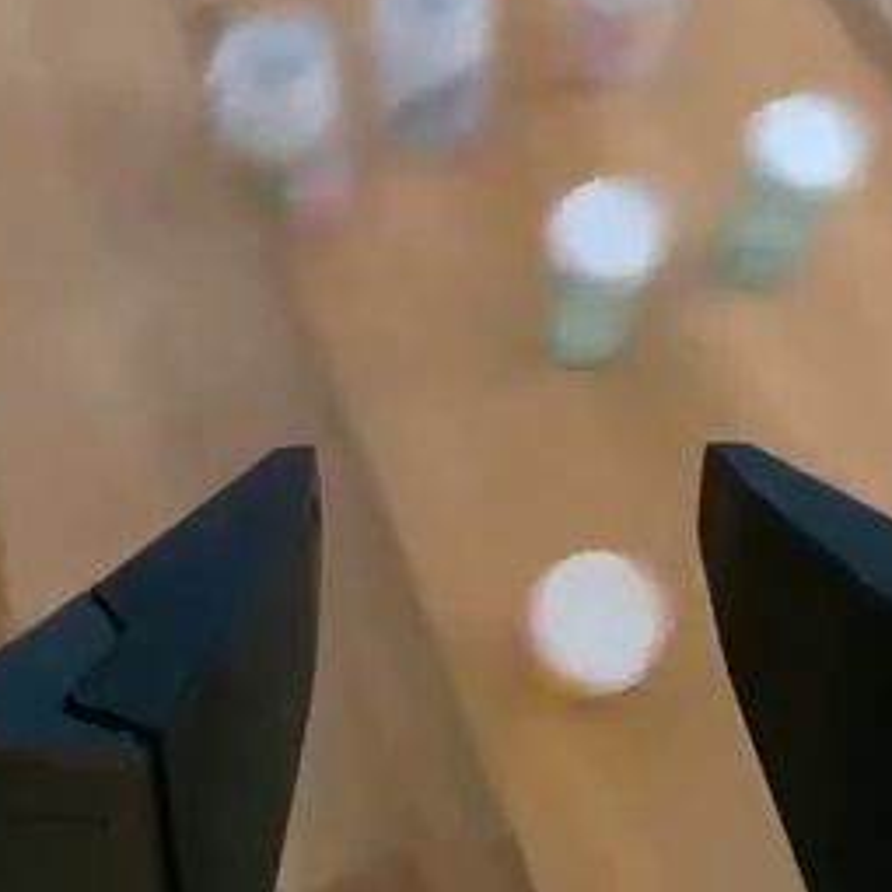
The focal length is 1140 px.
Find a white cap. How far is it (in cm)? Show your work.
Location: (596, 596)
Edges: (598, 554), (598, 694)
Apparent size = 694 − 554 = 140 px
Actual size ≈ 2.7 cm
Distance from the camera = focal length × actual size ÷ apparent size = 1140 × 2.7 ÷ 140 = 22.0 cm
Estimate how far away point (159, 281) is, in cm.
38.7
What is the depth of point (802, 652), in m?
0.083
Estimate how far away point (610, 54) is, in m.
0.342
